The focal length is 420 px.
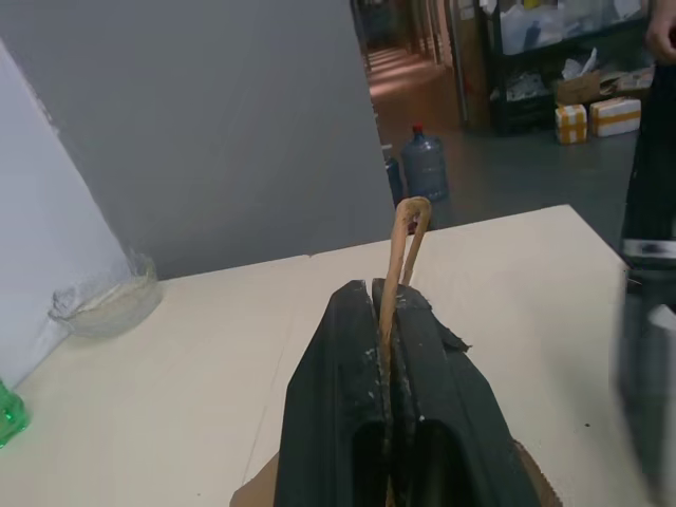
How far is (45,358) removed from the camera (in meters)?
0.614

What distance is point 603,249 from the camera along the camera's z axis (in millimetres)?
488

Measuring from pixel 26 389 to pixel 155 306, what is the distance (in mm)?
194

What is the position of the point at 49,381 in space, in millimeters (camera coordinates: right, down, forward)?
(-394, 173, 561)

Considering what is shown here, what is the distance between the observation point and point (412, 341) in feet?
0.228

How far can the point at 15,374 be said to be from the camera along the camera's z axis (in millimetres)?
568

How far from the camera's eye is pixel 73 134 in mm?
706

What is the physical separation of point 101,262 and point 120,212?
0.319 ft

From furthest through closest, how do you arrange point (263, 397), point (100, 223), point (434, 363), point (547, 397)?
point (100, 223) → point (263, 397) → point (547, 397) → point (434, 363)

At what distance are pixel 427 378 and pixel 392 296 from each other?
0.019m

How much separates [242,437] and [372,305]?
35.6 centimetres

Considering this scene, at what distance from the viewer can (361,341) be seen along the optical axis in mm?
69

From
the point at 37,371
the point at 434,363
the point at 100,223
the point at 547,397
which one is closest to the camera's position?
the point at 434,363

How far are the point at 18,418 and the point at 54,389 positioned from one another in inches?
2.50

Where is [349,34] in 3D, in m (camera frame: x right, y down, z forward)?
(0.016, -0.349, 0.655)

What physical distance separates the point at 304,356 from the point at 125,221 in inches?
32.04

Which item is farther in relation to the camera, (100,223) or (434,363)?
(100,223)

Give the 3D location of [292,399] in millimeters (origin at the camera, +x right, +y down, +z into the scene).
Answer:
(-7, 22, 65)

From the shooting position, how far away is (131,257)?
2.674ft

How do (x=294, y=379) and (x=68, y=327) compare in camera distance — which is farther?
(x=68, y=327)

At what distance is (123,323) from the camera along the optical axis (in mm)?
613

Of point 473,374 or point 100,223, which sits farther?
point 100,223

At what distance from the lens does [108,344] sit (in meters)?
0.604
